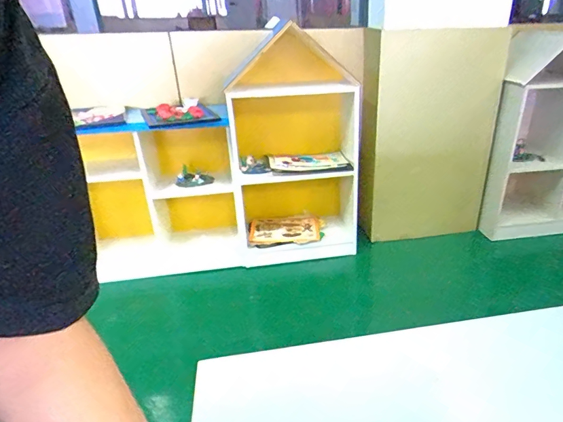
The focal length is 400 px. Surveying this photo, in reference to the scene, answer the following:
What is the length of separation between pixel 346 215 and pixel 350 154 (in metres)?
0.382

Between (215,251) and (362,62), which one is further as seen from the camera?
(215,251)

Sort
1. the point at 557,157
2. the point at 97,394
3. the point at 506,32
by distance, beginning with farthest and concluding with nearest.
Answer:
the point at 557,157 → the point at 506,32 → the point at 97,394

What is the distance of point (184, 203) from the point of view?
2320mm

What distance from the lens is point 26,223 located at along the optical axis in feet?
0.996

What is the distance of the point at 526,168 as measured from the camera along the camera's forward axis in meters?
2.184

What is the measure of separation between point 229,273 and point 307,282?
41.3 cm

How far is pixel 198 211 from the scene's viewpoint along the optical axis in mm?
2279

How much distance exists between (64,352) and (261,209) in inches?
89.86

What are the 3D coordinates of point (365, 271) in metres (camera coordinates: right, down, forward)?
(0.462, 0.331, 2.130)

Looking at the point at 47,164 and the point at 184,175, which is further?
the point at 184,175

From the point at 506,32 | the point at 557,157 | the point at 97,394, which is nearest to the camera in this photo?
the point at 97,394

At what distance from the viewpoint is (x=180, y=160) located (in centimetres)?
222.2

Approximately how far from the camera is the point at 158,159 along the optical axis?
2112 mm

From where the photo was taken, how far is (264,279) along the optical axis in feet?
6.874

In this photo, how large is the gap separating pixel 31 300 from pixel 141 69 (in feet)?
6.850

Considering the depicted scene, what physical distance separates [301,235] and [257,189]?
0.492 meters

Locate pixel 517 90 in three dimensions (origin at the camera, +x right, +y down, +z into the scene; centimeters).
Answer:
(118.0, -60.3, 187.0)

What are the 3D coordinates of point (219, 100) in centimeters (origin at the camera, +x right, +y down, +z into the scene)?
(-32.6, -58.9, 213.9)

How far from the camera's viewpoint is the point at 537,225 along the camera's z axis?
2.330 metres

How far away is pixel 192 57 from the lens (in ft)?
7.009

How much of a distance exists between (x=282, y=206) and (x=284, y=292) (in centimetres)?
64.7

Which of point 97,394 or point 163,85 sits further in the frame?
point 163,85
